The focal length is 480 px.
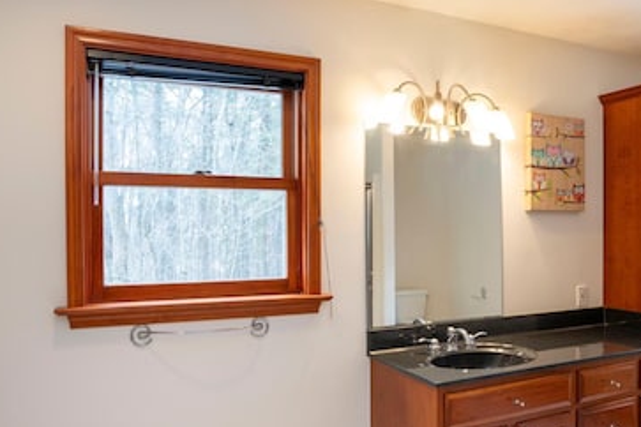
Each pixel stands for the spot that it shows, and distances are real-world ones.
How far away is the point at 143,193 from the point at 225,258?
43cm

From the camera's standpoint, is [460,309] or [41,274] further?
[460,309]

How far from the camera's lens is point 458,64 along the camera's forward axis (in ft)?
8.18

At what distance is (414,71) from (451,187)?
0.61 metres

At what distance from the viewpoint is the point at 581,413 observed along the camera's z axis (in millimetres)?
2026

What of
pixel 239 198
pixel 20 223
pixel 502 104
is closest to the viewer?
pixel 20 223

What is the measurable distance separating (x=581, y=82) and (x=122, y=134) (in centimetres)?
254

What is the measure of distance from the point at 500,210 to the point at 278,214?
123 centimetres

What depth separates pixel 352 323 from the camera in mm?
2229

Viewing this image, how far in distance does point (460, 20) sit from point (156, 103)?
1.57 metres

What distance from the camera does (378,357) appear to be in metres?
2.21

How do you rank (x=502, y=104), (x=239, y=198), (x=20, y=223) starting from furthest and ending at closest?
(x=502, y=104), (x=239, y=198), (x=20, y=223)

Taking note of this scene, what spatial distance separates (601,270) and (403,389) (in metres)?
1.64

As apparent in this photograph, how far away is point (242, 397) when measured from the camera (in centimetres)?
203

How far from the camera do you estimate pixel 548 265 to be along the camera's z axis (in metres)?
2.69

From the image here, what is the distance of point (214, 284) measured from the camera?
2071 millimetres

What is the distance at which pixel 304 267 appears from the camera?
85.8 inches

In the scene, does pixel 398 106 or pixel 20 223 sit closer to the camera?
pixel 20 223

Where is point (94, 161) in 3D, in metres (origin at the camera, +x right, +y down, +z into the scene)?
(-0.87, -0.20, 1.92)

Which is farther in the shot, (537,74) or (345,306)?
(537,74)

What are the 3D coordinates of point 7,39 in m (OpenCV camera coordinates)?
(-1.11, -0.62, 1.80)

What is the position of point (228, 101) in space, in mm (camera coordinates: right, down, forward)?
(-396, -485, 2150)

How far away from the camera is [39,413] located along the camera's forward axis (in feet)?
5.85
